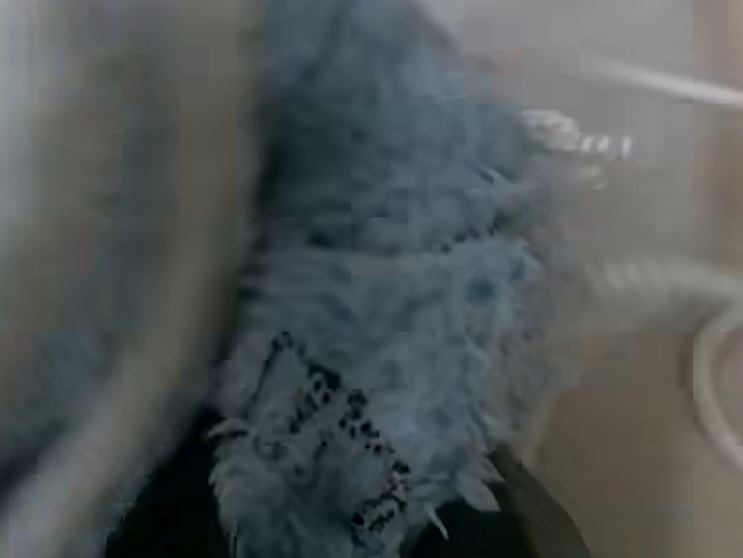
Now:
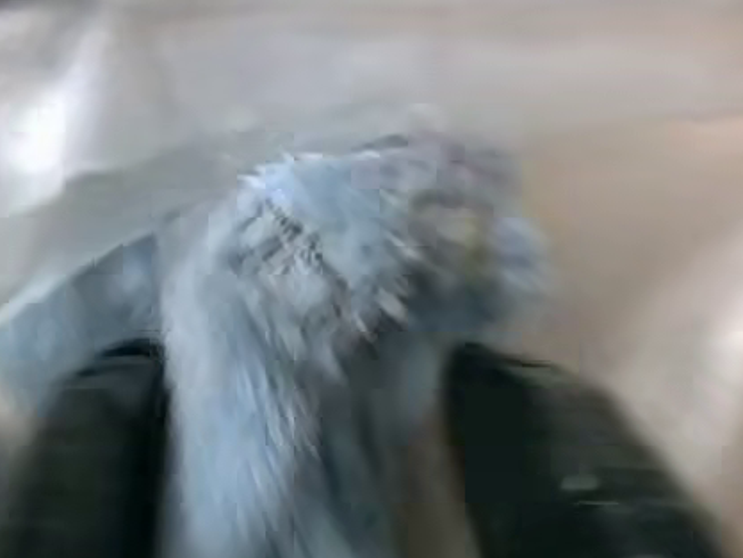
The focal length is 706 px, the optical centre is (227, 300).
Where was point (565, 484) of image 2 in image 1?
on the gripper
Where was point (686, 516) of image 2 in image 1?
on the gripper
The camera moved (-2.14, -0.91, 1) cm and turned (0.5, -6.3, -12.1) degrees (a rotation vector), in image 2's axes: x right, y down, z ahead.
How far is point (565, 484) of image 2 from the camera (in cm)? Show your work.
Same point in image 1: it moves with the camera, so can't triangulate
Estimated depth ≈ 6.6 cm
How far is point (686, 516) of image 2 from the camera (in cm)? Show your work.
Same point in image 1: it moves with the camera, so can't triangulate
Estimated depth ≈ 6.3 cm
